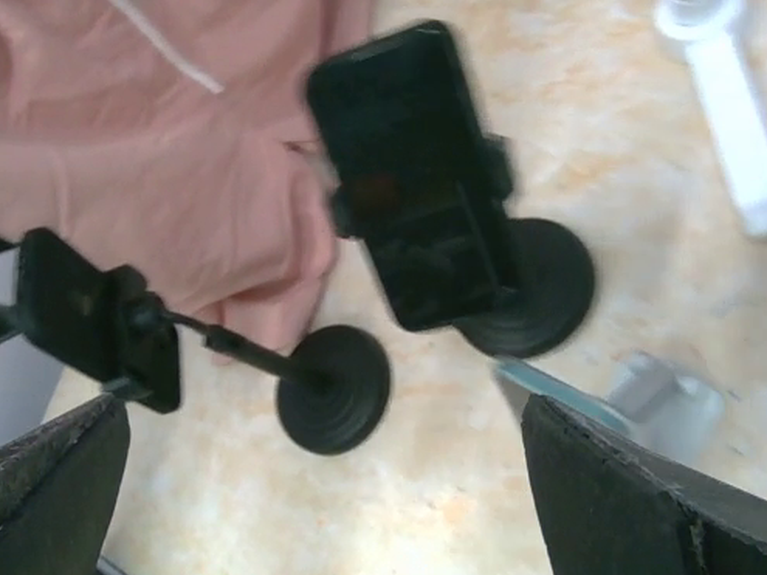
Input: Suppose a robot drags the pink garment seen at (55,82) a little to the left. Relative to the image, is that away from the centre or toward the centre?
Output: away from the centre
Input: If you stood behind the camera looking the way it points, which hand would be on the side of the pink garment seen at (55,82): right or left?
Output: left
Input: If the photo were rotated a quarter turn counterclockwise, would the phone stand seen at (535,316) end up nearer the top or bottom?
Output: top
